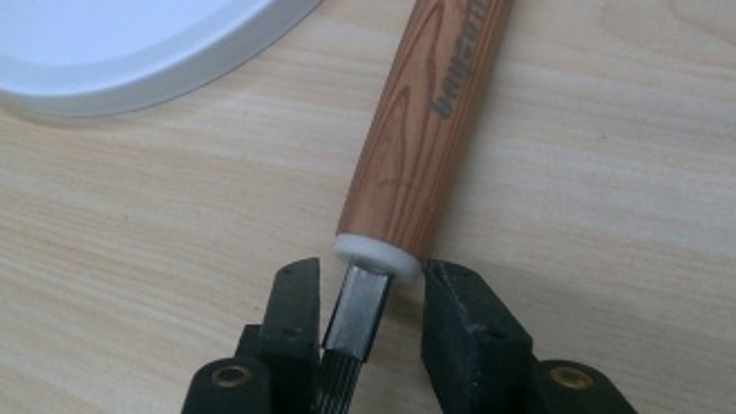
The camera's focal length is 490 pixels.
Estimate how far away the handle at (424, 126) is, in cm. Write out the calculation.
Physical size ≈ 2.1 cm
Edge pixels: (376, 110), (460, 139)
Apparent size = sqrt((460 - 376)^2 + (139 - 110)^2) = 89 px
Distance = focal length * physical size / apparent size = 490 * 2.1 / 89 = 11.6 cm
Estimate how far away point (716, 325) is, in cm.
10.3
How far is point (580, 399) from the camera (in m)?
0.063
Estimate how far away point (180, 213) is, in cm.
14.8
